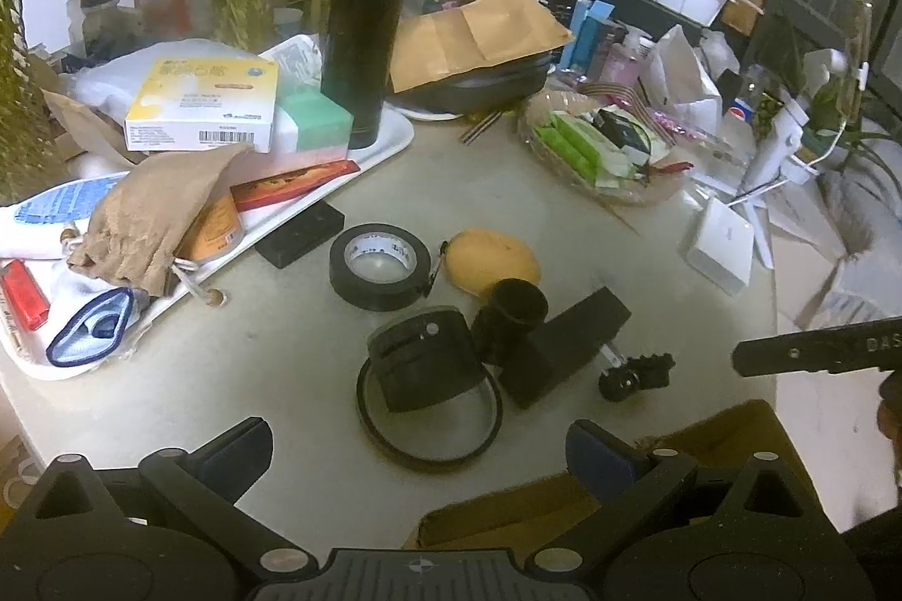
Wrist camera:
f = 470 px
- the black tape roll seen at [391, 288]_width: 0.07 metres
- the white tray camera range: 0.23 metres
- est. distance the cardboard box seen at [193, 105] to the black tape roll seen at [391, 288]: 0.20 metres
